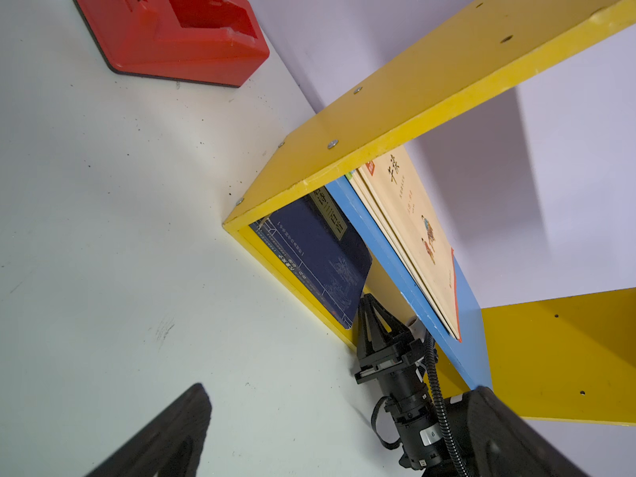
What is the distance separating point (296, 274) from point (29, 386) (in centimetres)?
21.7

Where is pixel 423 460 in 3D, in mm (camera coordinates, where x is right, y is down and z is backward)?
(127, 249, -306)

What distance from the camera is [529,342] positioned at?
0.461 m

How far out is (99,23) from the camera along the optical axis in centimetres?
23.3

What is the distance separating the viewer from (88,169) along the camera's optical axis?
0.219m

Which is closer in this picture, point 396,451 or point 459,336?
point 459,336

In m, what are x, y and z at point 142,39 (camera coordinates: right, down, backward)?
(-0.140, -0.150, -0.231)

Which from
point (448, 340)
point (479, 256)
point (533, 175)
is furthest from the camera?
point (479, 256)

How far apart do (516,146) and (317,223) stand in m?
0.422

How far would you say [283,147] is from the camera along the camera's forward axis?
0.374 metres

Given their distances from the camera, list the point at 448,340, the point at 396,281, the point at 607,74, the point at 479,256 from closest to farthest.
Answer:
the point at 396,281 < the point at 448,340 < the point at 607,74 < the point at 479,256

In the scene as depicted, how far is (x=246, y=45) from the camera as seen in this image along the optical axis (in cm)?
29.1

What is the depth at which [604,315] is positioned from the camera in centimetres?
41.3

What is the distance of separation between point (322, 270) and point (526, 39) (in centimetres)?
27.8

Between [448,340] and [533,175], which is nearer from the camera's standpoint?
[448,340]

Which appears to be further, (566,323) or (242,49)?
(566,323)

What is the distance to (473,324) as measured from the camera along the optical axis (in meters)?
0.456

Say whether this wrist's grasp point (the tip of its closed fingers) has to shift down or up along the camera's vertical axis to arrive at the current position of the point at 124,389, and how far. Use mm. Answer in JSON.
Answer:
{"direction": "down", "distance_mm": 47}

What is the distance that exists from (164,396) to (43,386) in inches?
2.75

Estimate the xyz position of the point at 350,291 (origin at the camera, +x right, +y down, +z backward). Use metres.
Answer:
(0.049, 0.074, -0.387)

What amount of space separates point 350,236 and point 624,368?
451 mm

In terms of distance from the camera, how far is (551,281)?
0.670 meters

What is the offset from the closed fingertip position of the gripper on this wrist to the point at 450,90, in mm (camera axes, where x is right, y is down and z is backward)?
(72, -135, -62)

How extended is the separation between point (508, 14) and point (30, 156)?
0.338 meters

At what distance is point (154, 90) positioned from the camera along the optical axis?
0.276 metres

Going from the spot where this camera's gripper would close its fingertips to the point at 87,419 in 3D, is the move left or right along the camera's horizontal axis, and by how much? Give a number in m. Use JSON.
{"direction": "left", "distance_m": 0.155}

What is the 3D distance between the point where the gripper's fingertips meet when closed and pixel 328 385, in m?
0.287
